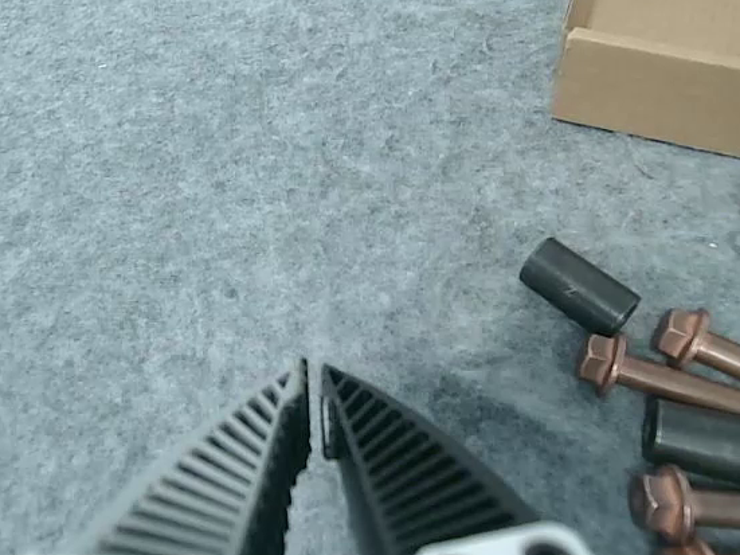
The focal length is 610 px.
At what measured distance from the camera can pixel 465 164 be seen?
0.702 ft

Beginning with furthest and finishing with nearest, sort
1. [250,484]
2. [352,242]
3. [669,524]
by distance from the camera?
1. [352,242]
2. [669,524]
3. [250,484]

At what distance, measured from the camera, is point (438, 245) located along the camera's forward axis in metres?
0.201

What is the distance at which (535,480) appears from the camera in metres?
0.170

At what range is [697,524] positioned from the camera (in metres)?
0.148

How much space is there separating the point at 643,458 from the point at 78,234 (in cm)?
19.1

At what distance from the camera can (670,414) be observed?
0.519ft

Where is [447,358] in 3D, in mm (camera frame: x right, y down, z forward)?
(24, 24, 185)

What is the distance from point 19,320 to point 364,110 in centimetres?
13.8

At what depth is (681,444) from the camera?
0.508ft

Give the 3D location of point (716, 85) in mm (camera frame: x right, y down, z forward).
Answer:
(108, -60, 191)

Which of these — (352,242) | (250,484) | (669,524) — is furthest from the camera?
(352,242)

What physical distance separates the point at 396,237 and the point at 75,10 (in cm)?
16.5

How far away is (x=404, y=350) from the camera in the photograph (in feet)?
0.611

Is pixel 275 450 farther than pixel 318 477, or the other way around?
pixel 318 477

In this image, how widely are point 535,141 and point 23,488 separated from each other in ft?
0.649

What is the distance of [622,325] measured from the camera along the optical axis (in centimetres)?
17.4

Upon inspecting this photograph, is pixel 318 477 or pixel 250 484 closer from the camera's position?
pixel 250 484

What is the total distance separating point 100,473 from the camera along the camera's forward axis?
0.177 metres

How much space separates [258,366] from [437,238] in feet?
0.232

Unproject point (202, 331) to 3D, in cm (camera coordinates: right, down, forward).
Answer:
(-5.3, 1.7, 19.2)
